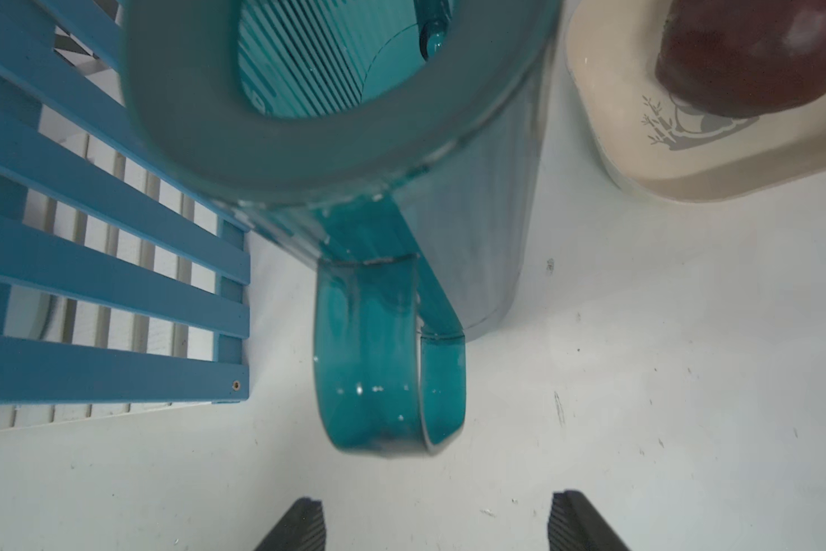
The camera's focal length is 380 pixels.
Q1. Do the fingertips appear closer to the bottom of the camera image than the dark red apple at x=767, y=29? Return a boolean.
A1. True.

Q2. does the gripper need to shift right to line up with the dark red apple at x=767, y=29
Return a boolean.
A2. True

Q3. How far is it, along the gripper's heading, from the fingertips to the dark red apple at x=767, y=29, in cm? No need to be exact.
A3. About 15 centimeters.

